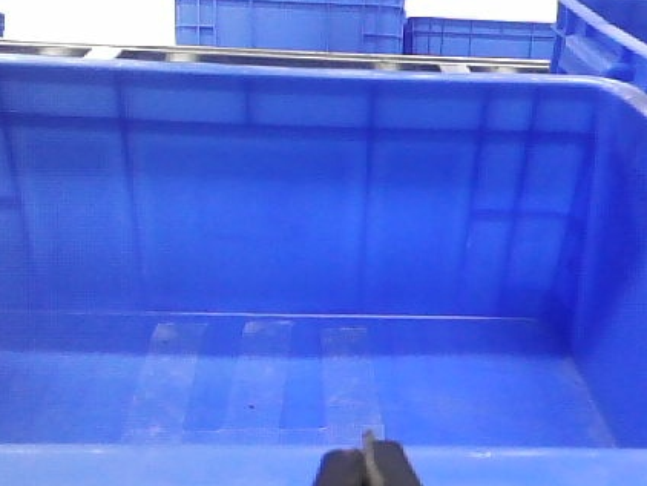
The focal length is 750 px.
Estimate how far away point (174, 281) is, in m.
0.475
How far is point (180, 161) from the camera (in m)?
0.434
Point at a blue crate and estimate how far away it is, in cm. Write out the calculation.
Pixel: (220, 11)
Opposite edges: (175, 11), (403, 22)
Span in pixels = √((403 - 175)² + (22 - 11)²) = 228 px
Actual span ≈ 42.7 cm
Distance = focal length × actual span / span in pixels = 750 × 42.7 / 228 = 140.5 cm
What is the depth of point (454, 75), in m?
0.425
